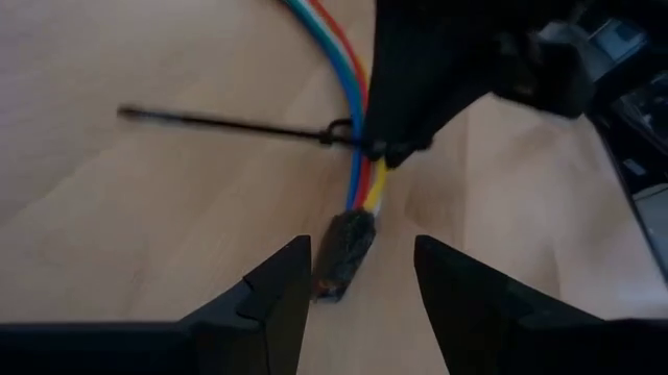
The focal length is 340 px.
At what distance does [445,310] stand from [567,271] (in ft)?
0.696

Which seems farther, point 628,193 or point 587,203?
point 628,193

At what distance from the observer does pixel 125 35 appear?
0.159 metres

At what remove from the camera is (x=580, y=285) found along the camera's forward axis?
0.240 metres

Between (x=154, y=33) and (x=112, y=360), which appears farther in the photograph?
(x=154, y=33)

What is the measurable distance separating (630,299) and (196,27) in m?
0.369

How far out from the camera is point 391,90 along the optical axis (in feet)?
0.512

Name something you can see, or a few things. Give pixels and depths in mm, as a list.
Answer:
- small dark connector (344, 256): 134 mm

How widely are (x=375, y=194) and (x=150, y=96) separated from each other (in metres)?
0.113

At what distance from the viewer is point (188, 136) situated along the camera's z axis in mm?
146

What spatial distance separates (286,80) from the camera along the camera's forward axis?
0.655 ft

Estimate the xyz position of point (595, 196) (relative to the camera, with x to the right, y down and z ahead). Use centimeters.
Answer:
(27.4, 0.6, 35.4)

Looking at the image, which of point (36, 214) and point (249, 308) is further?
point (36, 214)

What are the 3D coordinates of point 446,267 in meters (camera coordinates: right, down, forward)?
(0.027, 0.019, 0.083)

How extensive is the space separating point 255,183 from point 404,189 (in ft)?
0.299

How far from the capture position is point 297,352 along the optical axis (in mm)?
87

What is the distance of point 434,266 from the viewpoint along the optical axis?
0.089m

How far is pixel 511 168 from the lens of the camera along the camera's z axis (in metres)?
0.288
